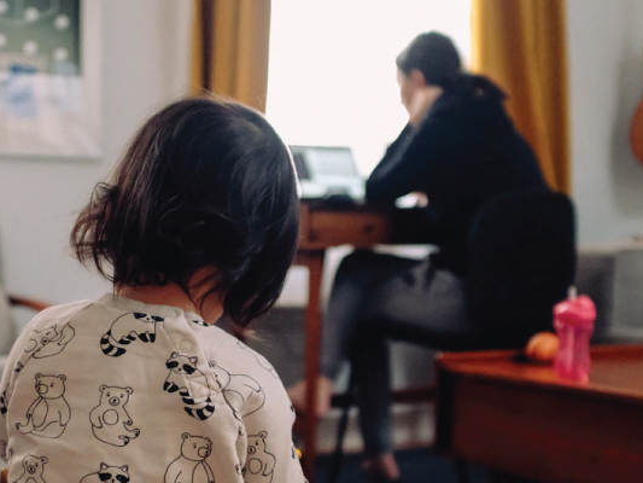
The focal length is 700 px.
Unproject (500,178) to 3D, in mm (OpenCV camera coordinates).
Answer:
(488, -173, 1923)

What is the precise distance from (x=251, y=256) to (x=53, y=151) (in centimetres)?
173

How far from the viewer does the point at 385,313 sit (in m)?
1.95

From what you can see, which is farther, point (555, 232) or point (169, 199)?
point (555, 232)

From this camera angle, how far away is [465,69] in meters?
2.10

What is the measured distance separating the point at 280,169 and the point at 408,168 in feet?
4.20

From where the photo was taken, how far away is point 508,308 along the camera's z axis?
1.82m

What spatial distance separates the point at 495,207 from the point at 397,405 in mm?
1090

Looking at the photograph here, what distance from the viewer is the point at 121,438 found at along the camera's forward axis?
1.93 ft

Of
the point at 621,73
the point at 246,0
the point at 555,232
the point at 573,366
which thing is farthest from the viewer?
the point at 621,73

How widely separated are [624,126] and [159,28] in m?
2.06

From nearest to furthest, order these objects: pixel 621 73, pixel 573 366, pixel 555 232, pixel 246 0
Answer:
pixel 573 366 < pixel 555 232 < pixel 246 0 < pixel 621 73

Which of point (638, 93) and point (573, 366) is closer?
point (573, 366)

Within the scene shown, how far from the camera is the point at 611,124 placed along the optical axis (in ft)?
10.2

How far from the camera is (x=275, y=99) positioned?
2.53 metres

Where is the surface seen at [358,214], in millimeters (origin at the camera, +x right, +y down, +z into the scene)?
(104, -76, 1955)

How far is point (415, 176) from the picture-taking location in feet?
6.41

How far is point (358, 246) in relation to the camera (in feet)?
6.56

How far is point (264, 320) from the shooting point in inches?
93.9

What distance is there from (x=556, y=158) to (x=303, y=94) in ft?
3.47

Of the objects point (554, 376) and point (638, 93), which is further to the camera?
point (638, 93)

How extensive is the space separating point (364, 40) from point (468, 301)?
4.19 feet

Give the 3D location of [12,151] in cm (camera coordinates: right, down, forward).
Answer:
(-96, -28, 217)
